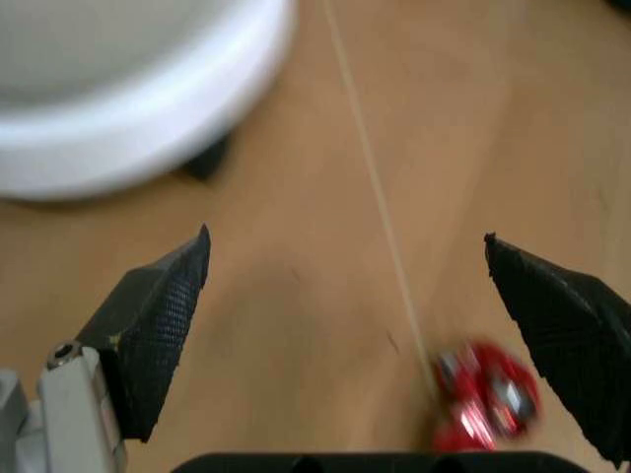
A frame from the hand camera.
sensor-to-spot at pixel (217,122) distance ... 27.0 cm
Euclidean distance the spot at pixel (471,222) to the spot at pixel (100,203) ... 36.8 cm
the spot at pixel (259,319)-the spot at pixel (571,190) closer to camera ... the spot at pixel (259,319)
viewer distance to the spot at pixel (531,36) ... 43.6 cm
